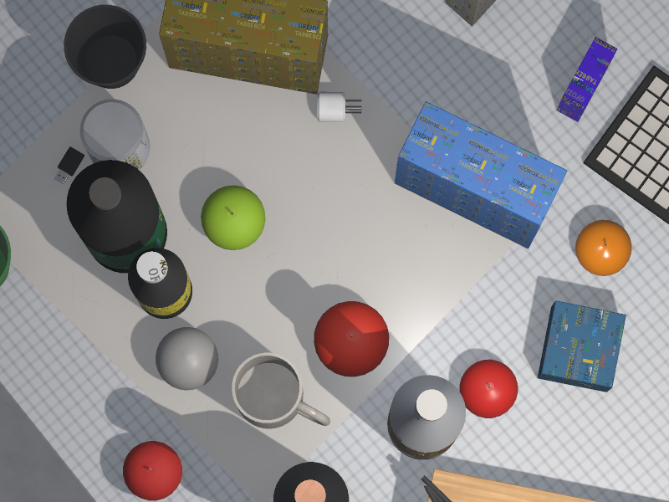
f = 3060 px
> What is the true 3D distance from the cup located at (105, 46) to the ball located at (186, 358)? Round it.
The distance is about 0.4 meters.
> How much distance separates the camera from the box located at (248, 40)? Round it.
Somewhere near 3.1 meters.
> Distance from the spot at (492, 213) to the box located at (248, 40)? Round it.
Approximately 0.3 meters.
> Measure how far the spot at (526, 180) and the spot at (117, 258) are from each other. Round it.
approx 0.4 meters
> Range to the can located at (114, 133)? Round it.
Close to 3.2 meters.
> Using depth, how far is the spot at (165, 455) from the can located at (114, 133)? Round it.
About 0.3 meters, straight-line.
